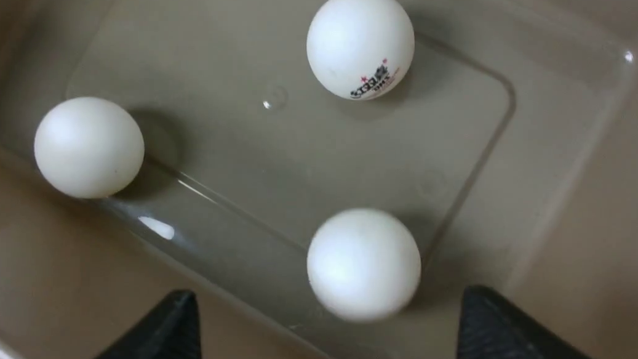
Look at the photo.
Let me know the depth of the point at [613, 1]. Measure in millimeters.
212 mm
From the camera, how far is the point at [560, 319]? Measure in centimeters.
17.8 cm
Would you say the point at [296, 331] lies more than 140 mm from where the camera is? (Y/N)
Y
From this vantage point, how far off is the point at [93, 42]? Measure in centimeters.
24.4 cm
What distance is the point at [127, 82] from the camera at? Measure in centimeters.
24.0 cm
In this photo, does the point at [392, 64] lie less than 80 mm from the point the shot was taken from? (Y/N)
N
